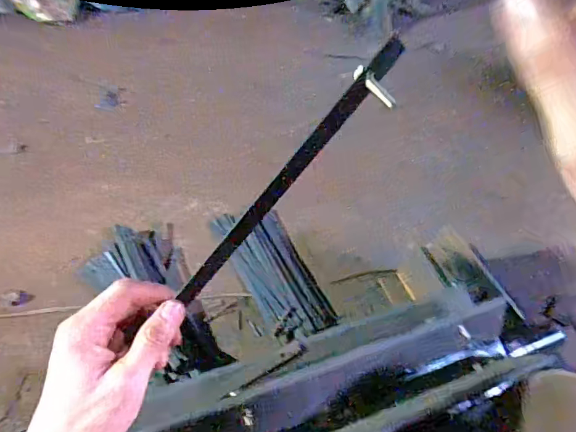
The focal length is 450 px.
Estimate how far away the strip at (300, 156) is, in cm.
27.3
